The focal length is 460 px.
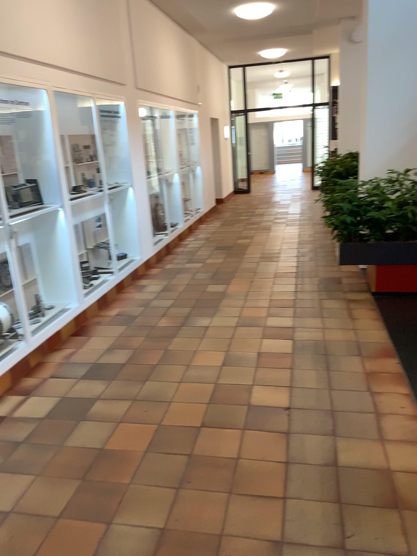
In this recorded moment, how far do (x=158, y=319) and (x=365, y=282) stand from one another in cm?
222

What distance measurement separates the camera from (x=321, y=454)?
94.7 inches

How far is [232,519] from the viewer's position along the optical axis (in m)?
2.04

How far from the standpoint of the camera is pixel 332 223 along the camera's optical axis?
187 inches

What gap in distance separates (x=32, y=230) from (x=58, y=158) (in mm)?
715

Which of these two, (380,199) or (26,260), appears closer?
(26,260)

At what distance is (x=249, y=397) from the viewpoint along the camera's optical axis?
2.98 meters

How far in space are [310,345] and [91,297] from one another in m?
2.33

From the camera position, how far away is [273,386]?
308 centimetres

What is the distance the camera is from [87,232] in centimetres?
484

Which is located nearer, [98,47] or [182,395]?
[182,395]

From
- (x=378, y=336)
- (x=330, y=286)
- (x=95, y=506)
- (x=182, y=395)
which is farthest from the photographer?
(x=330, y=286)

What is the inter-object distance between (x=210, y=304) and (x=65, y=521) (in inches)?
111

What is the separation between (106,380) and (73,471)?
95 centimetres

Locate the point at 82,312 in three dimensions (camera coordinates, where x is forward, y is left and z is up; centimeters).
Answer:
(461, 125, -41)

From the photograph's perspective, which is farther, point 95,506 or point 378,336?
point 378,336

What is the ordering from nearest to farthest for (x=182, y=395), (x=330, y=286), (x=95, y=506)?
1. (x=95, y=506)
2. (x=182, y=395)
3. (x=330, y=286)

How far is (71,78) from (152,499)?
11.9ft

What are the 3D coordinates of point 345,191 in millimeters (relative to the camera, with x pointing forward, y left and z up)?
(4652, -1387, 813)

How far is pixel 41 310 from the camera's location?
414cm

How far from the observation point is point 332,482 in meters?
2.21

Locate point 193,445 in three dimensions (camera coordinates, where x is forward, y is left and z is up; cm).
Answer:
(255, 8, -96)

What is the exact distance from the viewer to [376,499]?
2094 mm
